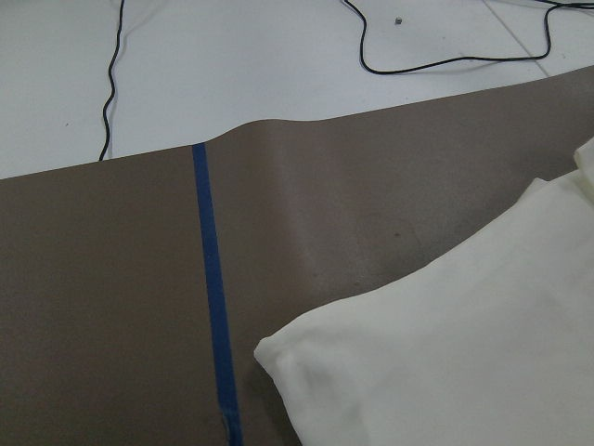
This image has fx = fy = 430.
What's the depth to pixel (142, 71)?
55.9 cm.
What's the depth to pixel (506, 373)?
22.9 cm.
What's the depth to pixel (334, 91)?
52.1 cm.
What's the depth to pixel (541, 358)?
23.3 cm.
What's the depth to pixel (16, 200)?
31.4 cm.
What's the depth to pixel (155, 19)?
62.3 cm.
